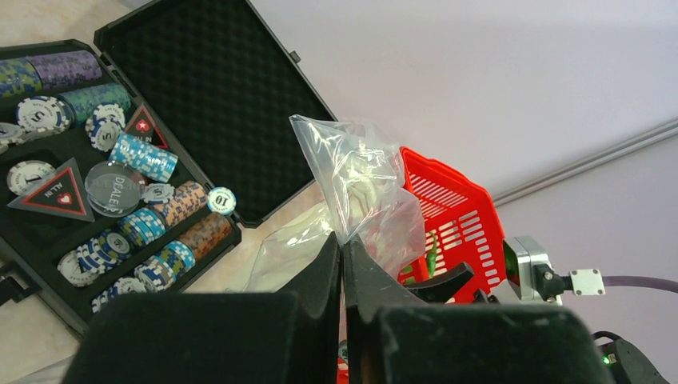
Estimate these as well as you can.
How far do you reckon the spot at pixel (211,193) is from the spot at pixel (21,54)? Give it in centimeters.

24.9 cm

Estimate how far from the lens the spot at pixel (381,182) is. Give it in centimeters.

15.5 cm

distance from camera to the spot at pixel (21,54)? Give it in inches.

14.8 in

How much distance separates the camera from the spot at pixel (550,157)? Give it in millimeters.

933 mm

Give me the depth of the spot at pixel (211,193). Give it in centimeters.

47.3 cm

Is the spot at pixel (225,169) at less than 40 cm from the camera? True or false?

false

